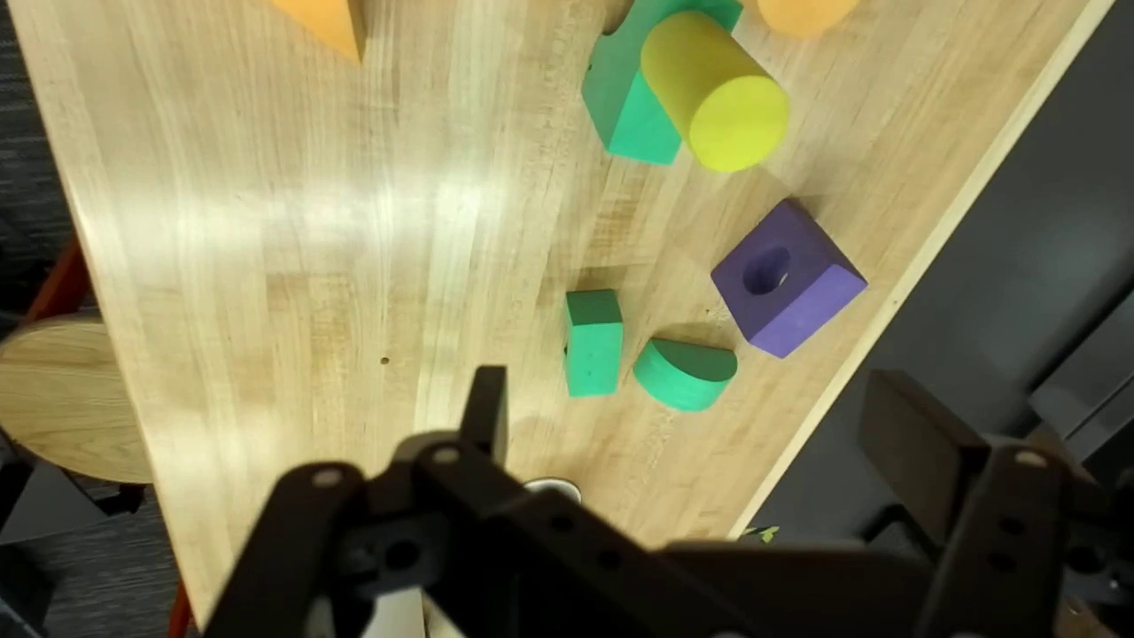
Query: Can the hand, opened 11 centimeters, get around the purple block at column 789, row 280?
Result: Yes.
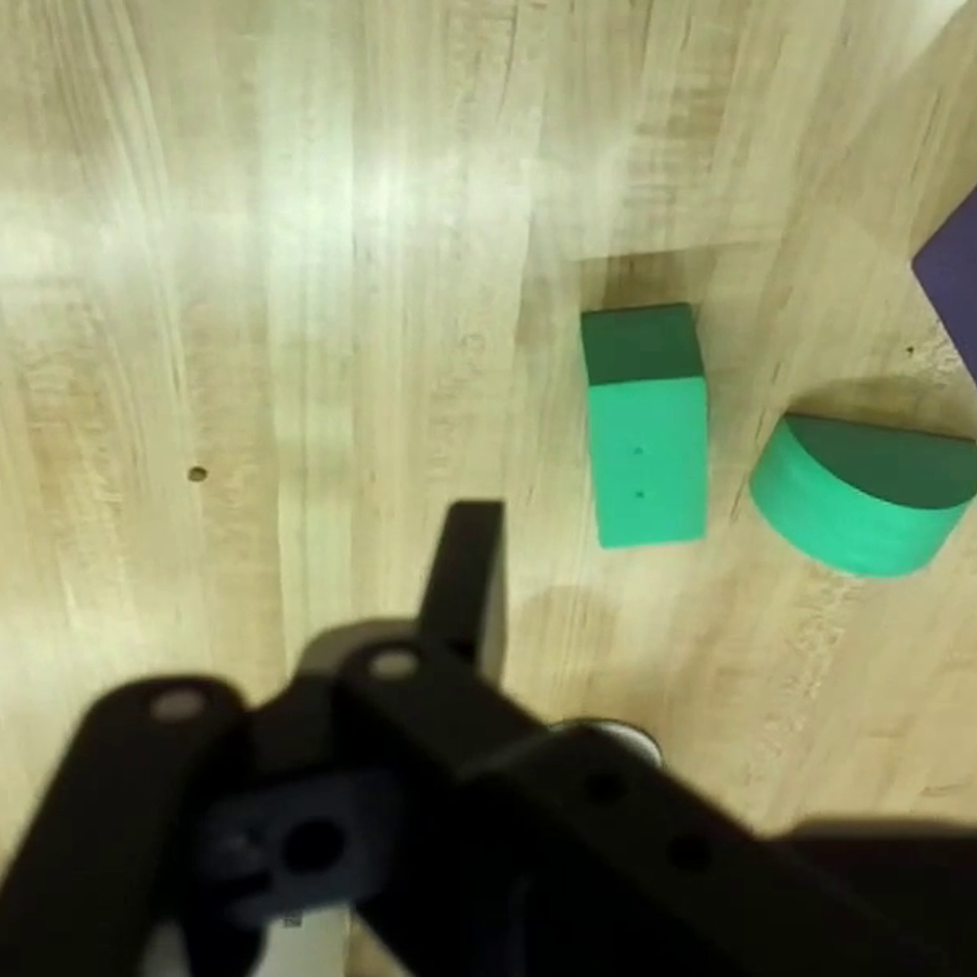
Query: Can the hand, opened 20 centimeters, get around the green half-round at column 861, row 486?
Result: Yes.
